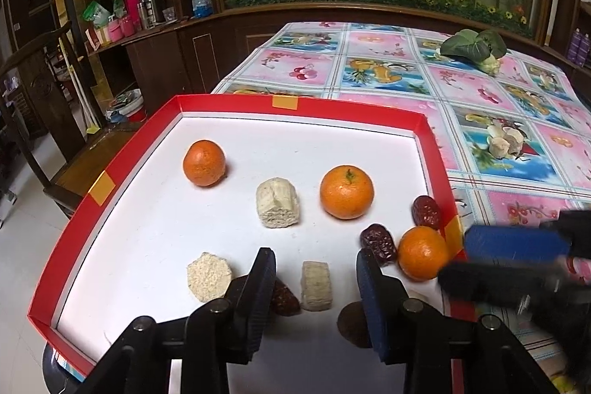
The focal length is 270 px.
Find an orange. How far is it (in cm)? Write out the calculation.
Position in the image: (346, 192)
Endpoints: (319, 192), (373, 192)
Apparent span = 373 - 319 = 54 px
Real span ≈ 3.2 cm
Distance = focal length × real span / apparent span = 270 × 3.2 / 54 = 16.0 cm
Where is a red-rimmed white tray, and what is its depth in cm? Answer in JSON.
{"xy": [308, 389], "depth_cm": 9.9}
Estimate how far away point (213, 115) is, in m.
0.254
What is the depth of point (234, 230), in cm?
16.2
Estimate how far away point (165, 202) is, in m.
0.176
